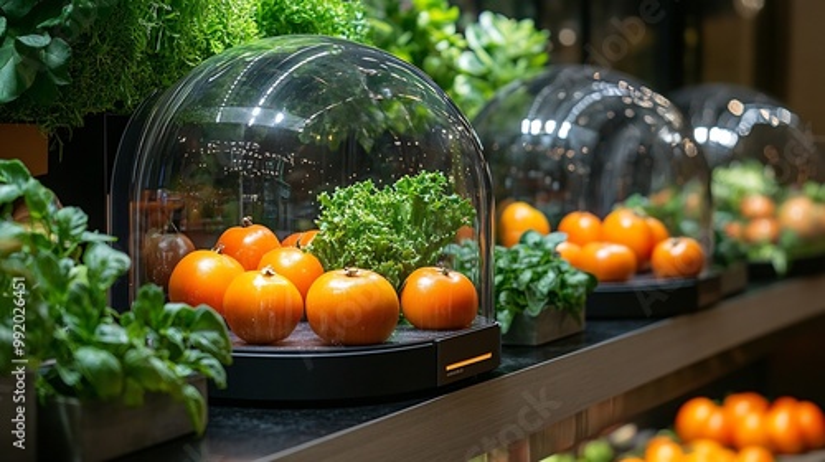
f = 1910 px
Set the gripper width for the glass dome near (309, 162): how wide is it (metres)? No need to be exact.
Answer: Approximately 0.3 m
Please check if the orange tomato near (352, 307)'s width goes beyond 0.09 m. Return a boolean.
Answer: False
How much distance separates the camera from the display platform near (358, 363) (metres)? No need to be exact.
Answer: Approximately 1.5 m
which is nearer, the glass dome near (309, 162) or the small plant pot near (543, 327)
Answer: The glass dome
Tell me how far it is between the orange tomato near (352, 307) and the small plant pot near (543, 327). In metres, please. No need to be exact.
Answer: Approximately 0.4 m
